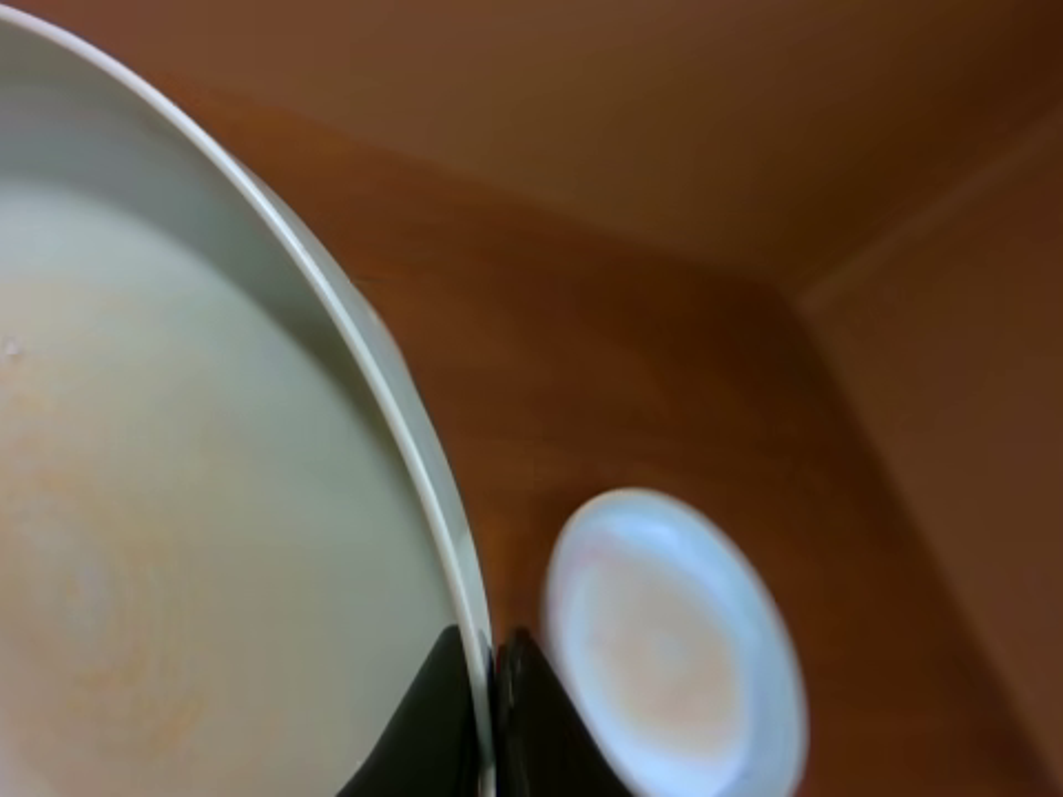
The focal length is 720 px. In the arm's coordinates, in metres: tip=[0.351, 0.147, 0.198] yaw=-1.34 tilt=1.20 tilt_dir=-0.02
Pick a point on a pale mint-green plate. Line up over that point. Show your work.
Pale mint-green plate: at (74, 488)
Spot straight below the gripper: (361, 727)
Error right in the image ~ -0.055 m
Error up in the image ~ 0.039 m
Image right, in the arm's axes = (cos(yaw), sin(yaw)) = (cos(-1.34), sin(-1.34)) = (0.229, -0.973)
Image up, in the arm's axes = (-sin(yaw), cos(yaw)) = (0.973, 0.229)
Move = error right * image right + error up * image up = -0.055 * (0.229, -0.973) + 0.039 * (0.973, 0.229) = (0.025, 0.062) m
Target = tip + move = (0.351, 0.147) + (0.025, 0.062) = (0.376, 0.209) m
Distance to move = sqrt(0.025**2 + 0.062**2) = 0.067 m
Already lined up (within 0.02 m)? 0.067 >= 0.02, so no
